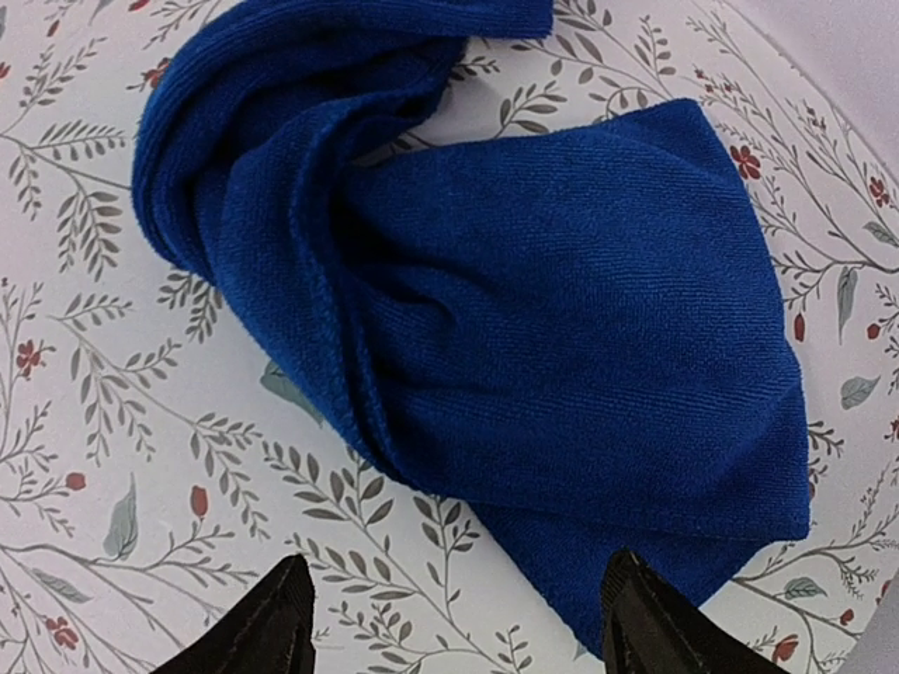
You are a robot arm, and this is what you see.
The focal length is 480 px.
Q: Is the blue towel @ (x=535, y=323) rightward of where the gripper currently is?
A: yes
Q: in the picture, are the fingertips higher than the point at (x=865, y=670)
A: yes
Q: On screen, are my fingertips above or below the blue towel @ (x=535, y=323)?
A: below
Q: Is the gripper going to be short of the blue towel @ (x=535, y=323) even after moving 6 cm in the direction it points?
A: no
